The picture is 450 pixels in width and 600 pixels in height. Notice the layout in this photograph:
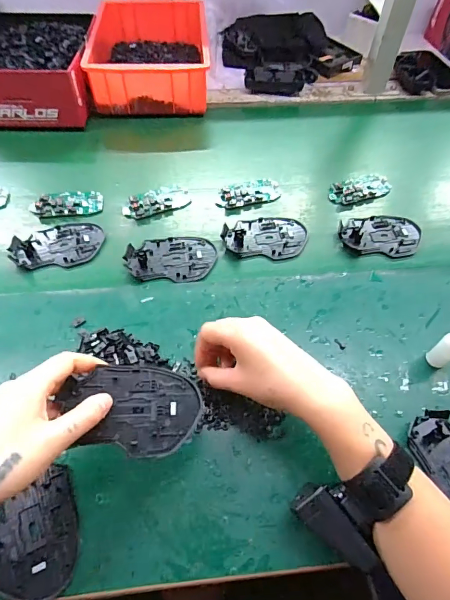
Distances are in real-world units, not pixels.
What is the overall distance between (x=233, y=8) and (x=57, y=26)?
36.5cm

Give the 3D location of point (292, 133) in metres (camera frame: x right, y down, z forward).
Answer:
(0.120, -0.297, 0.683)

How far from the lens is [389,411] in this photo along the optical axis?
0.394 m

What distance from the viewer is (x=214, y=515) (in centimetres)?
34.0

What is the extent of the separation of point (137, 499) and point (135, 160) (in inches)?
19.16

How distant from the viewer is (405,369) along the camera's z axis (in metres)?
0.420

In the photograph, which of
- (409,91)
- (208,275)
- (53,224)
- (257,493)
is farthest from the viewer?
(409,91)

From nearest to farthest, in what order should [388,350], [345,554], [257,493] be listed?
[345,554]
[257,493]
[388,350]

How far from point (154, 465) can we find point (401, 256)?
40.3 centimetres

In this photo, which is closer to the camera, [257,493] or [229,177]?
[257,493]

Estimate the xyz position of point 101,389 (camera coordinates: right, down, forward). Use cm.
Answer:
(-10.6, 7.7, 32.8)

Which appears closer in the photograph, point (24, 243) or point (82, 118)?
point (24, 243)

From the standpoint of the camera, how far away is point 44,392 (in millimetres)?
286

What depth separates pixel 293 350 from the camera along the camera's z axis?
1.140 ft

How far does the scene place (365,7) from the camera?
802 mm

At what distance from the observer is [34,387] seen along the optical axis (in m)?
0.283

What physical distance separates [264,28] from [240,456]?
849mm

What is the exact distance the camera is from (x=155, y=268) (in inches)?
19.26

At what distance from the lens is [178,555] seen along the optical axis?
0.323 m

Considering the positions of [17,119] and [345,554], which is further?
[17,119]

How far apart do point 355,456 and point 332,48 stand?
0.796 meters

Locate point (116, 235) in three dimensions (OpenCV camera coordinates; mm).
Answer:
(-146, -87, 517)

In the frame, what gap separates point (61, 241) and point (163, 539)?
0.377 m
